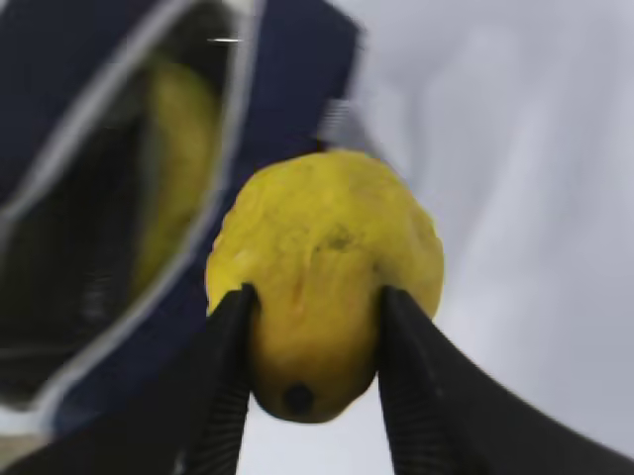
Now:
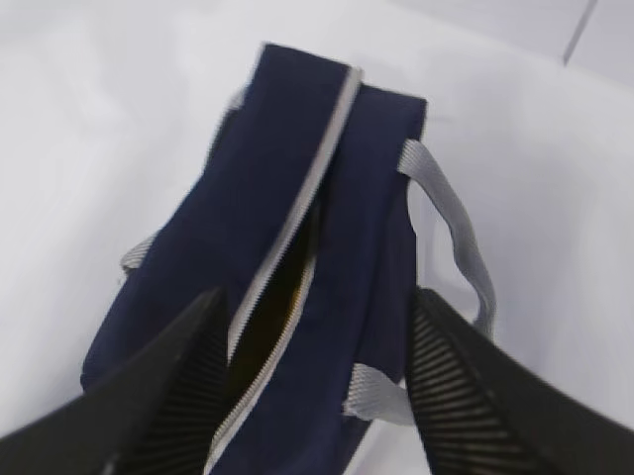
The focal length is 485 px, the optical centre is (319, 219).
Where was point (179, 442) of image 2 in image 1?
on the gripper
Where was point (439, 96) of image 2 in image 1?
out of view
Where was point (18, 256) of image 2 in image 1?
out of view
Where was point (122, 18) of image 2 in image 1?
out of view
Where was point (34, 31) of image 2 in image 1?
out of view
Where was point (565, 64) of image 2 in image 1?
out of view
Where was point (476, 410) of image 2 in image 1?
on the gripper
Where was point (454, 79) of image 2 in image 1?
out of view
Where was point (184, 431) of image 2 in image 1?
on the gripper
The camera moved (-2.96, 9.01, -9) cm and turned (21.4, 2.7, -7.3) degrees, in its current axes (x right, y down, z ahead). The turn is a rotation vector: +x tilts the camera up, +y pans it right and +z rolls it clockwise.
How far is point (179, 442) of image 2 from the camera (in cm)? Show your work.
Match in image 1: it moves with the camera, so can't triangulate
Depth by eye ~ 8.3 cm
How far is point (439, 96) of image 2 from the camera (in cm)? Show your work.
Match in image 1: out of view, so can't triangulate
Depth by eye ~ 53.0 cm
